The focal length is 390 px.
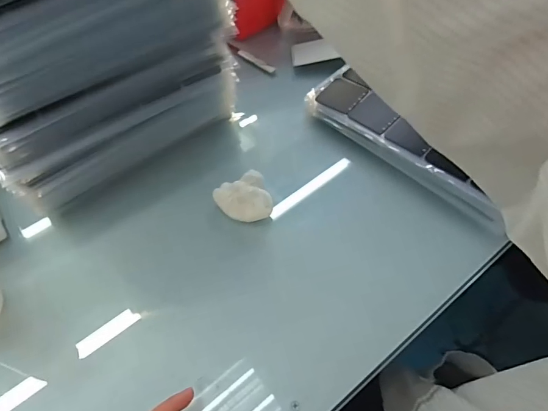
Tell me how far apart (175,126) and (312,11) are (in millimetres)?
255

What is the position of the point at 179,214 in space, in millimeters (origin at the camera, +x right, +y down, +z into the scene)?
(-136, 13, 555)

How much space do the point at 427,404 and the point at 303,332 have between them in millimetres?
217

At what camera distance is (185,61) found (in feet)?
1.43

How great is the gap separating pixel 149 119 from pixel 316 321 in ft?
1.19

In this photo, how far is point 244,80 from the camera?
60.5 centimetres

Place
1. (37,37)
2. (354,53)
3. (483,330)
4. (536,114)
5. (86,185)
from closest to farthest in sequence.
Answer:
(536,114)
(354,53)
(37,37)
(86,185)
(483,330)

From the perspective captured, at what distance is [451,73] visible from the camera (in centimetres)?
24.4

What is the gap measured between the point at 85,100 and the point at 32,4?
0.337 feet

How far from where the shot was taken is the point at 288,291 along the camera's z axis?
23.57 inches

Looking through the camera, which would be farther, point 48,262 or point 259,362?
point 259,362

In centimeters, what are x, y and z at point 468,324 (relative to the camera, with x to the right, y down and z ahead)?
(37.6, 23.1, 80.8)

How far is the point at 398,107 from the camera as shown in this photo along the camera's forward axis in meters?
0.29

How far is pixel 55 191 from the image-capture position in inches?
16.45

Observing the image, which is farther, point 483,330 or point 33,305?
point 483,330

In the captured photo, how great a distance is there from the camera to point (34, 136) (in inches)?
14.88

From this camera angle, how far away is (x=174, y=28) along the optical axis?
0.41m

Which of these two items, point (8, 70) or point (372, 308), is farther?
point (372, 308)

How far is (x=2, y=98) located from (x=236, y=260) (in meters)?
0.37

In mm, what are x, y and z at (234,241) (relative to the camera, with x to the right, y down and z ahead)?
(-61, 55, 595)

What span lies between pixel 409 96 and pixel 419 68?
0.083 feet

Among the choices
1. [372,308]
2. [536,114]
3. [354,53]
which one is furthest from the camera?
[372,308]

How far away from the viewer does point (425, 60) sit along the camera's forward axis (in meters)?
0.24
